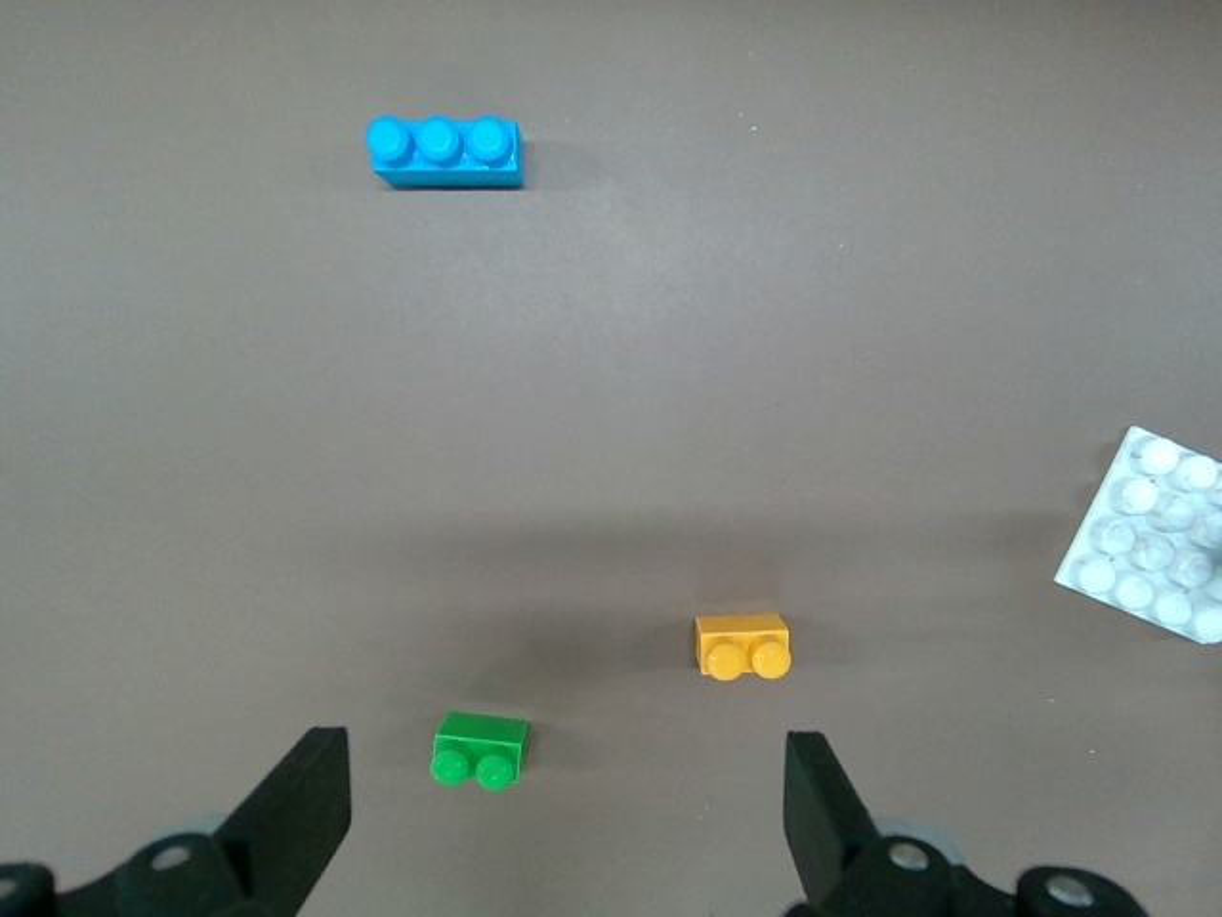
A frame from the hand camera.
The span of the green brick at (478, 746) from edge to edge is 64 mm.
The picture puts the white plate at a depth of 534 mm.
The actual length of the orange-yellow block is close to 67 mm.
The blue brick at (445, 151) is at a depth of 468 mm.
